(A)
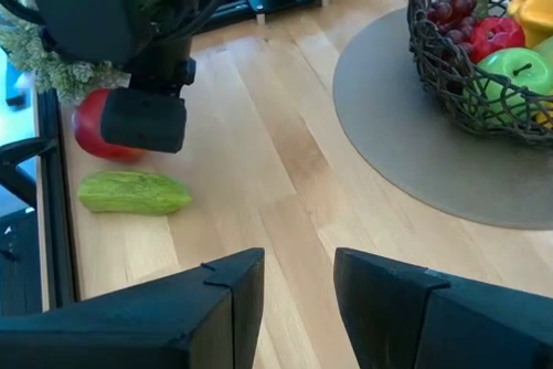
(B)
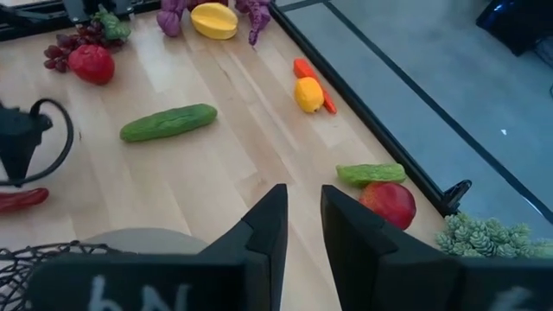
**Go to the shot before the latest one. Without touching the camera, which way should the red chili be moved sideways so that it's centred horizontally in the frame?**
Left.

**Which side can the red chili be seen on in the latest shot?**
Left.

